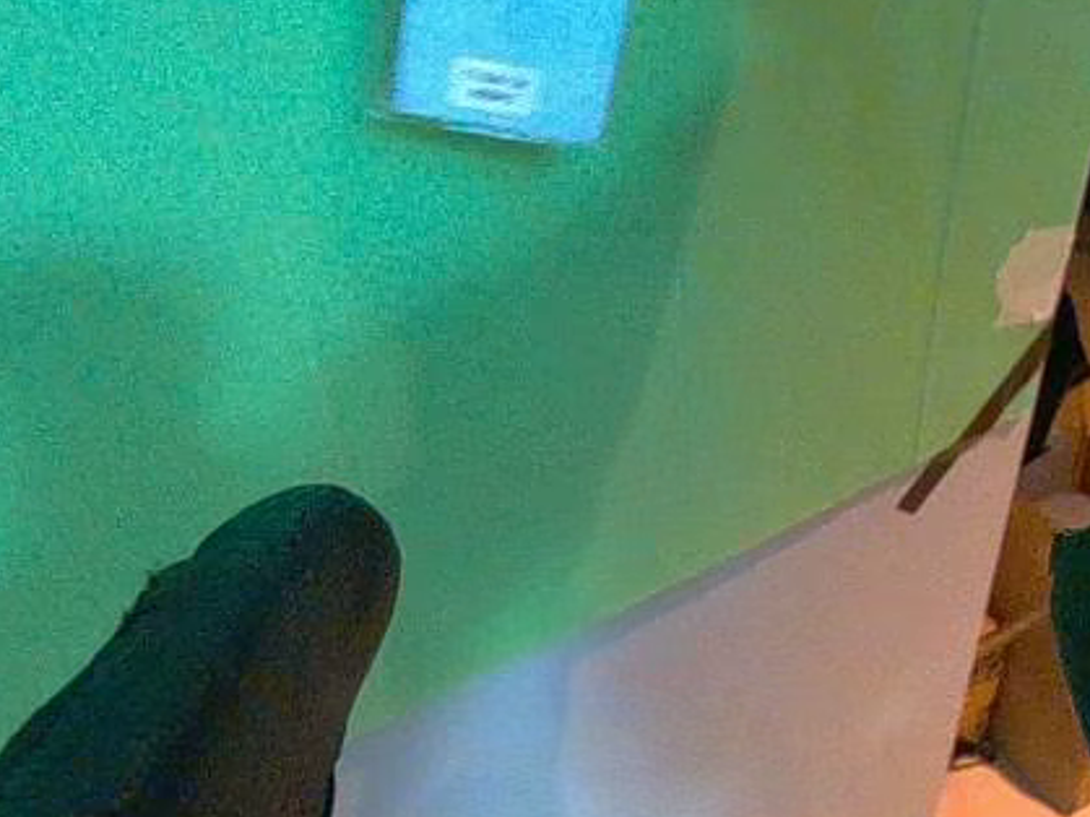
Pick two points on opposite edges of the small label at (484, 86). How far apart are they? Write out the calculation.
Physical size ≈ 2.2 cm
Endpoints: (448, 79), (537, 97)
Apparent size = √((537 − 448)² + (97 − 79)²) = 91 px
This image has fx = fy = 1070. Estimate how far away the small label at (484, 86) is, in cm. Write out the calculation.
Depth = focal length × physical size / apparent size = 1070 × 2.2 / 91 = 25.9 cm
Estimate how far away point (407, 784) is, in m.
0.389
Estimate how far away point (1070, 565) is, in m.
0.099
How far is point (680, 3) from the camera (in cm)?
27.7
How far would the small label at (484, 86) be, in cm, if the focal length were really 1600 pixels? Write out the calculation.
Depth = focal length × physical size / apparent size = 1600 × 2.2 / 91 = 38.7 cm
